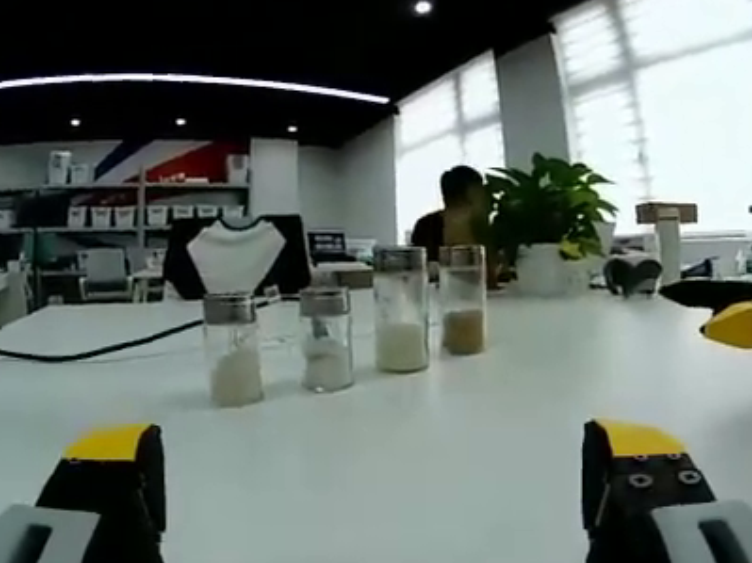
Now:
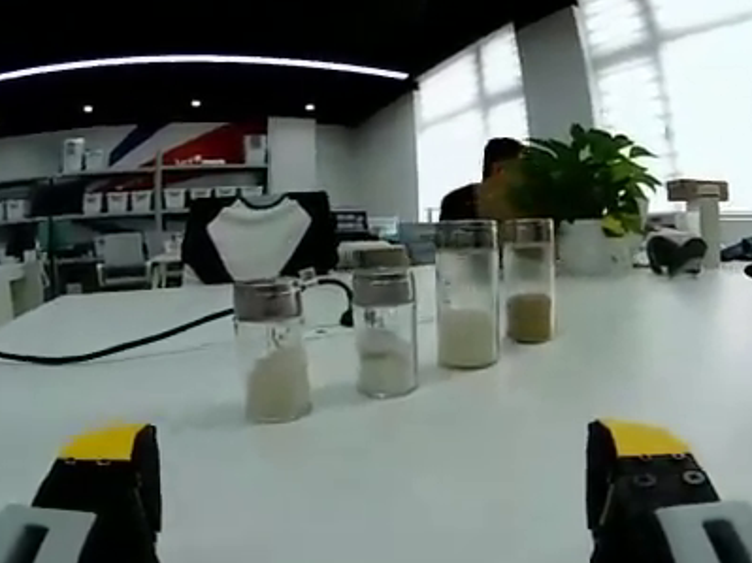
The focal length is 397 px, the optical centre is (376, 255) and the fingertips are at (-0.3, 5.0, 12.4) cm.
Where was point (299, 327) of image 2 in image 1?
[256, 332]
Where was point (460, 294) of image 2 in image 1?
[396, 310]
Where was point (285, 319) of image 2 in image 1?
[243, 324]
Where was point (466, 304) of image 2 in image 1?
[401, 318]
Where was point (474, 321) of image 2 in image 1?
[407, 332]
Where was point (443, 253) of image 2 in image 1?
[380, 275]
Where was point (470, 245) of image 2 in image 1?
[402, 269]
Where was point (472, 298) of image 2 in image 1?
[406, 313]
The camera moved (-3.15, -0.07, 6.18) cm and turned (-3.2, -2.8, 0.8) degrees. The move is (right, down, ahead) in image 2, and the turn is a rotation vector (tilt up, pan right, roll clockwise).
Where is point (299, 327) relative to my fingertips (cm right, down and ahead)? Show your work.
In image 1: (256, 332)
Lens distortion: too large to triangulate
Depth ~ 23.5 cm
Right of the camera = (x - centre x) * depth / focal length = (299 - 376) * 23.5 / 397 = -4.6 cm
Down from the camera = (y - centre y) * depth / focal length = (327 - 255) * 23.5 / 397 = 4.3 cm
Offset = (right, down, depth) - fingertips = (-4.6, 4.3, 23.5) - (-0.3, 5.0, 12.4) = (-4.3, -0.7, 11.1) cm
If I closed now, would that point be between the fingertips? no
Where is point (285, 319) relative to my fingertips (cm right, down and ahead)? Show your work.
In image 1: (243, 324)
Lens distortion: too large to triangulate
Depth ~ 22.6 cm
Right of the camera = (x - centre x) * depth / focal length = (285 - 376) * 22.6 / 397 = -5.2 cm
Down from the camera = (y - centre y) * depth / focal length = (319 - 255) * 22.6 / 397 = 3.6 cm
Offset = (right, down, depth) - fingertips = (-5.2, 3.6, 22.6) - (-0.3, 5.0, 12.4) = (-4.9, -1.4, 10.2) cm
If I closed now, would that point be between the fingertips? no
